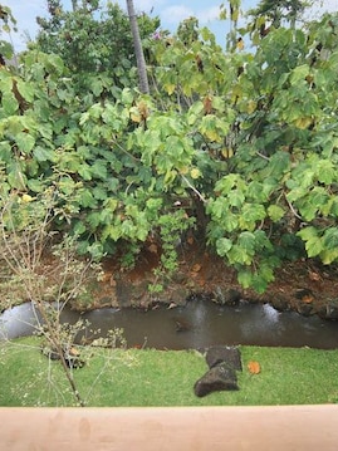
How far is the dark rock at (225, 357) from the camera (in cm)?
282.0
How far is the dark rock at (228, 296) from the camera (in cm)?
388.7
